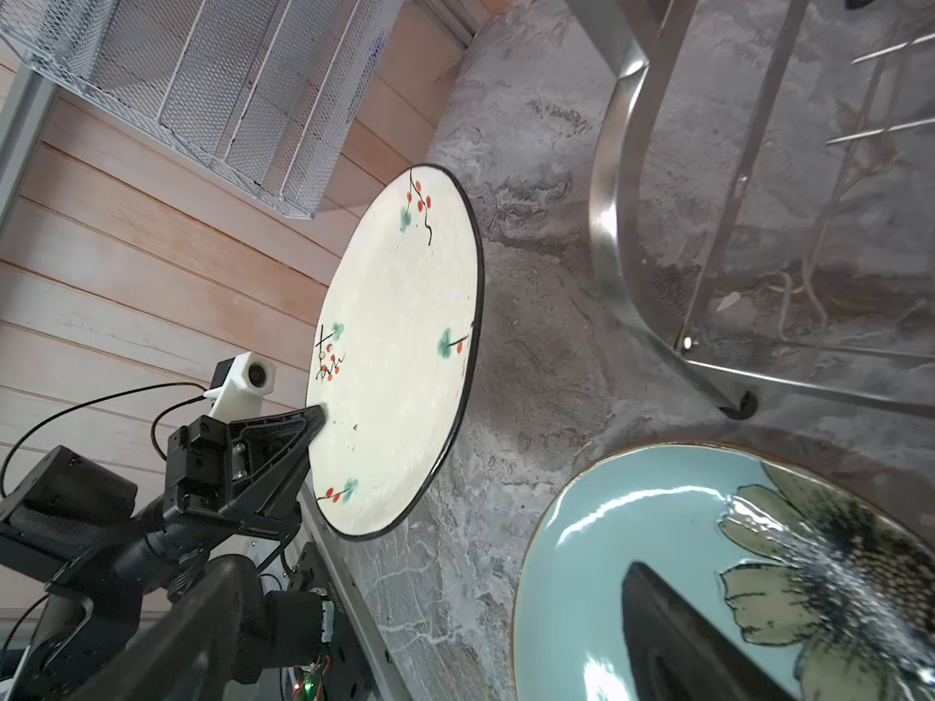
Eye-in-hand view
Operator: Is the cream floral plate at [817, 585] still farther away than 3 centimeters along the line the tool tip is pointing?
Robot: yes
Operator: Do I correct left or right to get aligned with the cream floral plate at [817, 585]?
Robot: right
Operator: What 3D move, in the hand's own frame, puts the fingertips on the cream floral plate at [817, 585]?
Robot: right: 15.5 centimeters, down: 6.3 centimeters, forward: 4.8 centimeters
